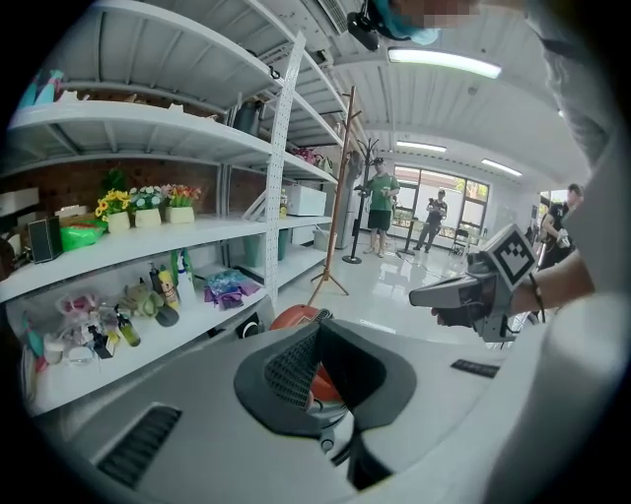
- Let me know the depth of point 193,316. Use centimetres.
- approximately 57.3 centimetres
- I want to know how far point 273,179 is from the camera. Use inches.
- approximately 29.5 inches
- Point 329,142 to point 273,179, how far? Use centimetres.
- approximately 106.6 centimetres
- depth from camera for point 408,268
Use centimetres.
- approximately 209.7 centimetres
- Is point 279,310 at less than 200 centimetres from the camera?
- yes
